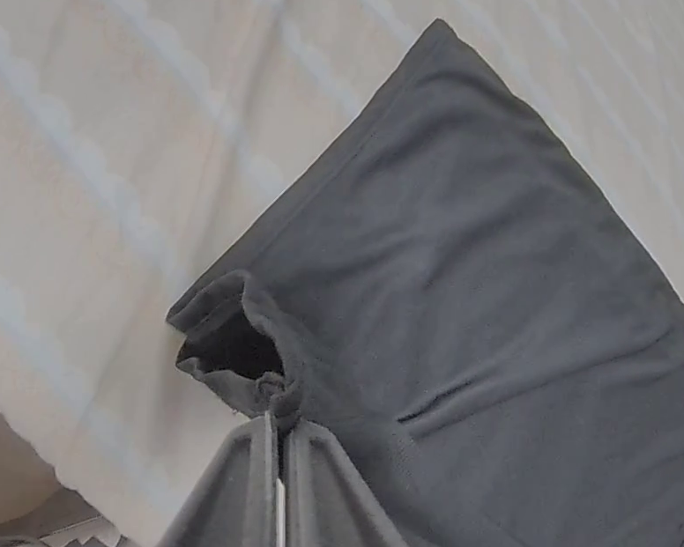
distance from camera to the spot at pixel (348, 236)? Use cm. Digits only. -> 25.6
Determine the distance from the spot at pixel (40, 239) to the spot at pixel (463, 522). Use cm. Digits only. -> 29.3
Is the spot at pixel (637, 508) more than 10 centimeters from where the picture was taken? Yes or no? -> yes
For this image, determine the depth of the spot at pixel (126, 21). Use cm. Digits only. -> 21.3
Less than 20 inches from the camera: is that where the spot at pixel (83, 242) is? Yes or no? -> yes
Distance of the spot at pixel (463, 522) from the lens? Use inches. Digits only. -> 10.9
